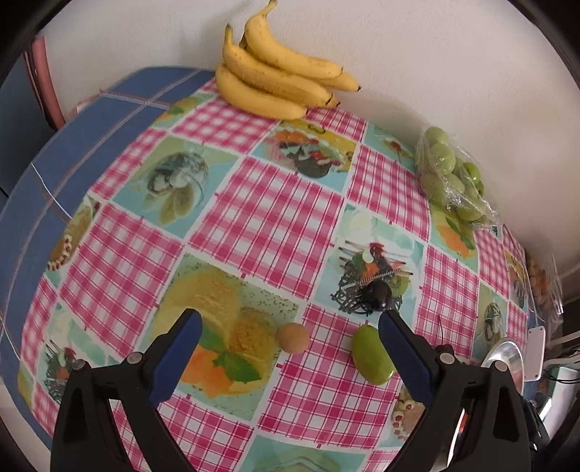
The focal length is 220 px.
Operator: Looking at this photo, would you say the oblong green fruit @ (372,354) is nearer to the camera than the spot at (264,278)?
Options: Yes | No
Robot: Yes
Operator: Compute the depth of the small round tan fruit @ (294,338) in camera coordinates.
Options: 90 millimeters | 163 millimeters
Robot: 163 millimeters
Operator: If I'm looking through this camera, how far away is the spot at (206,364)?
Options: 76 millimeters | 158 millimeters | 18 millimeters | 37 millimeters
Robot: 158 millimeters
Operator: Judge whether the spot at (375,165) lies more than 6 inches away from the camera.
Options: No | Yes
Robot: Yes
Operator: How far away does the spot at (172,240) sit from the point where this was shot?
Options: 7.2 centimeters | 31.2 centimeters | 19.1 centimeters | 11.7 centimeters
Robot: 19.1 centimeters
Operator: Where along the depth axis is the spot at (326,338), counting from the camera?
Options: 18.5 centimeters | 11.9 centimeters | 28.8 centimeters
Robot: 18.5 centimeters
